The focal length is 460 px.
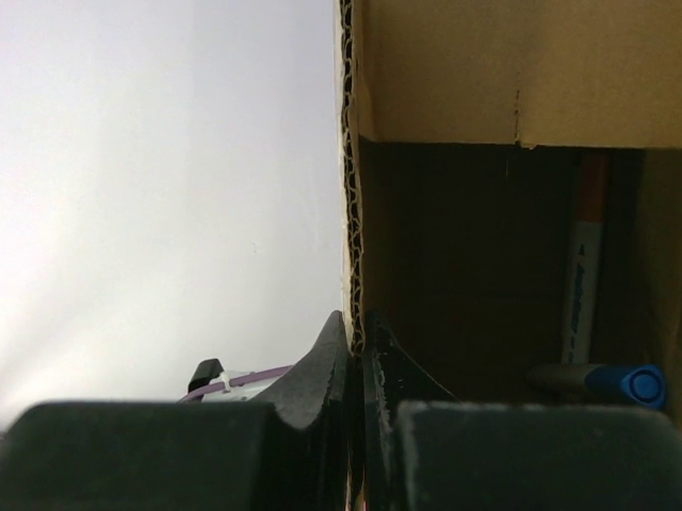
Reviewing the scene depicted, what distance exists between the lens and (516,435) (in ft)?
0.105

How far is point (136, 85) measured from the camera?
2.171 feet

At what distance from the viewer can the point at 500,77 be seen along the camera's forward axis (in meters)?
0.136

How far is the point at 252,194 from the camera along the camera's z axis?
0.706 metres

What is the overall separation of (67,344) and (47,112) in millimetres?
375

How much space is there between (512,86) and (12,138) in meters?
0.778

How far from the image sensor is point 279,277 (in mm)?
746

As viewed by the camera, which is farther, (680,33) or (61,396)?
(61,396)

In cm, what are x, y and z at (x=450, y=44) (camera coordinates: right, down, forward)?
(3.2, -6.3, 13.5)

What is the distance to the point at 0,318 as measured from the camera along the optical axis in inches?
30.65

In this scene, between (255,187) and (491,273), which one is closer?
(491,273)

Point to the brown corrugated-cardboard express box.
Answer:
(544, 75)

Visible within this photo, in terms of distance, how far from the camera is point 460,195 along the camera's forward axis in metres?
0.240

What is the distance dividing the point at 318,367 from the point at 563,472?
0.069m

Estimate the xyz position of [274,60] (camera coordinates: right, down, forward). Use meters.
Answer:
(-0.092, -0.273, 0.649)

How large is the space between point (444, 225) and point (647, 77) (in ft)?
0.398

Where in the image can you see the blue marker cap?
(643,384)

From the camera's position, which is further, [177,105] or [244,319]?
[244,319]

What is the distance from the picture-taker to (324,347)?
0.110m
